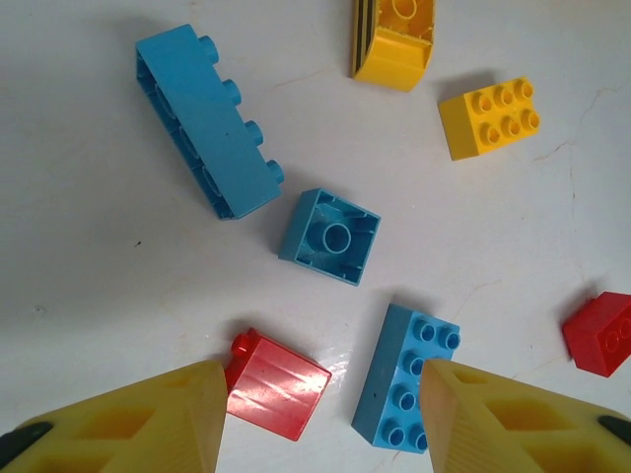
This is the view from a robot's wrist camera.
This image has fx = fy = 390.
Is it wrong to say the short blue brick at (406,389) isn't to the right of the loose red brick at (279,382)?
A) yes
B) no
A
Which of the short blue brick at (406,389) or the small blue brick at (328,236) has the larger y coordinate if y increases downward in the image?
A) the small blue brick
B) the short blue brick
B
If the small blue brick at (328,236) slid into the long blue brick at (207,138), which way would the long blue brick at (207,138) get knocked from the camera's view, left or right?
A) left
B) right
A
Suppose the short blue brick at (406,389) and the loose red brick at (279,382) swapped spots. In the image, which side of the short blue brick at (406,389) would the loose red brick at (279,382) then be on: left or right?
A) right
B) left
A
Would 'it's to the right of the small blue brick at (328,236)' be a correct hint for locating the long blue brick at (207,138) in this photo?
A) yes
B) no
B
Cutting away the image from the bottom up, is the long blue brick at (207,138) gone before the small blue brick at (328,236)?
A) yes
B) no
B
